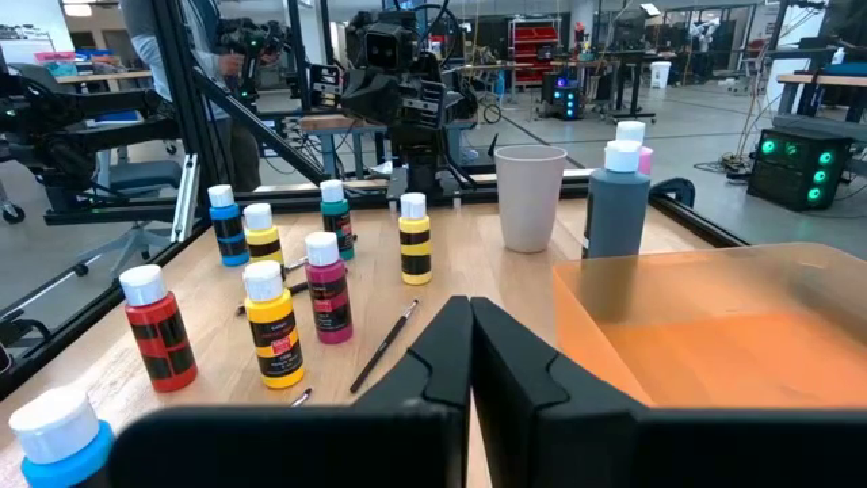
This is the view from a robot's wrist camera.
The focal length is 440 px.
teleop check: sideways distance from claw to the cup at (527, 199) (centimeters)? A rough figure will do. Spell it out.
Ten centimetres to the right
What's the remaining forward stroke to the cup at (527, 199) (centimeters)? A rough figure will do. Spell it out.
Forty-one centimetres
